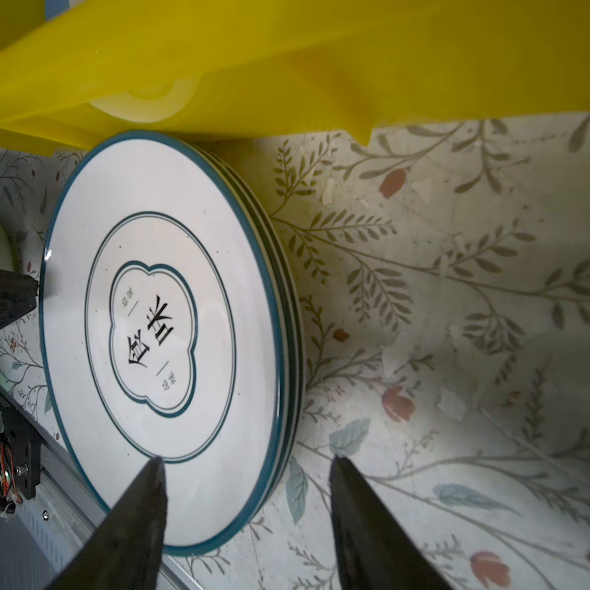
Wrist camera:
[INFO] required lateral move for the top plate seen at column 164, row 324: Left.
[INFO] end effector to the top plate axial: 0.096 m.
